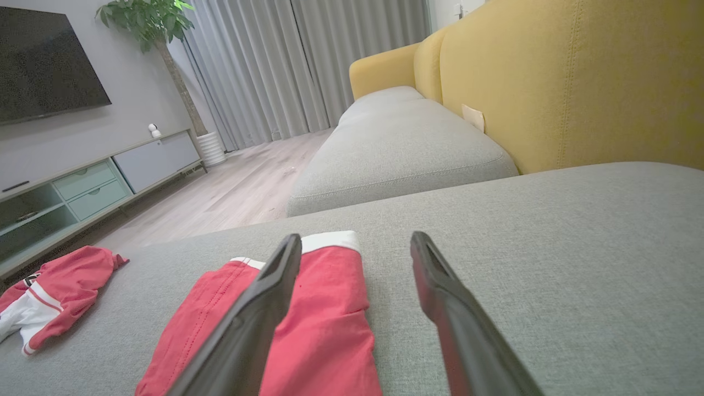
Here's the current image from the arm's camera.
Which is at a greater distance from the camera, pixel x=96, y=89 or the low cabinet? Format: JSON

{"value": "pixel x=96, y=89"}

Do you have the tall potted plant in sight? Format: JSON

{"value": true}

